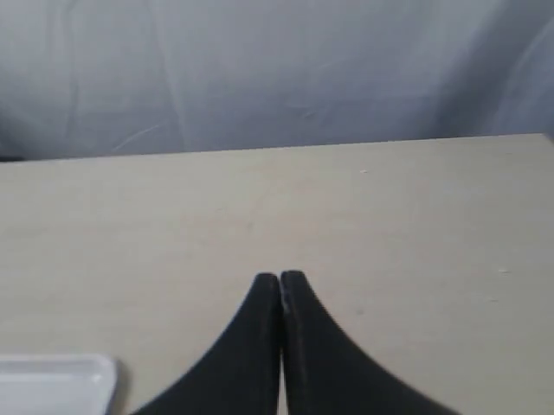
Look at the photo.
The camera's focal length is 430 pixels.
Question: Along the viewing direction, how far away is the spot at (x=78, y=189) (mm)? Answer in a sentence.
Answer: In camera coordinates, the spot at (x=78, y=189) has a depth of 643 mm.

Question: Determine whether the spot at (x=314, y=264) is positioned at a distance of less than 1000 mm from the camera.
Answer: yes

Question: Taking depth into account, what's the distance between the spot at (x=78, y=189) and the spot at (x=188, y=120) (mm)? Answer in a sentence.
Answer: Between the spot at (x=78, y=189) and the spot at (x=188, y=120), the distance is 257 mm.

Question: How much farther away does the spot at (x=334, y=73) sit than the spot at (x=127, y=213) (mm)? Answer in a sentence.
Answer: From the camera, the spot at (x=334, y=73) is more distant than the spot at (x=127, y=213) by 155 mm.

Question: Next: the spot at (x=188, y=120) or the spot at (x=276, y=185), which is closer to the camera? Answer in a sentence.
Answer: Comparing the spot at (x=188, y=120) and the spot at (x=276, y=185), the smaller distance from the camera belongs to the spot at (x=276, y=185).

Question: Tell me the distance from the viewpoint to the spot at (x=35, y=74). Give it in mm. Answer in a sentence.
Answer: From the viewpoint of this photo, the spot at (x=35, y=74) is 783 mm away.

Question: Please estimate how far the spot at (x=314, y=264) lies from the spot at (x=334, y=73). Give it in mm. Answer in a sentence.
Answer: A straight line from the spot at (x=314, y=264) to the spot at (x=334, y=73) would be 387 mm long.

